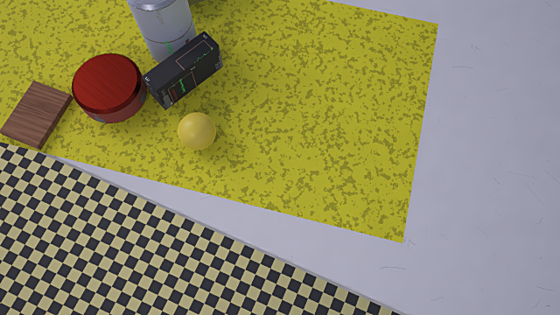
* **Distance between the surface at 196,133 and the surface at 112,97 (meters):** 0.117
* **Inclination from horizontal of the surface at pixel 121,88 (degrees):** 0
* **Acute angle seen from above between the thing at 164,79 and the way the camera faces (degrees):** 47
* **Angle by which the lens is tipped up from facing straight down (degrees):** 21
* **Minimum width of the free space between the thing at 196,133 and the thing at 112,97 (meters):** 0.064
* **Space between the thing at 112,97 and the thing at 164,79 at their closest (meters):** 0.007
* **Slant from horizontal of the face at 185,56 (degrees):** 0
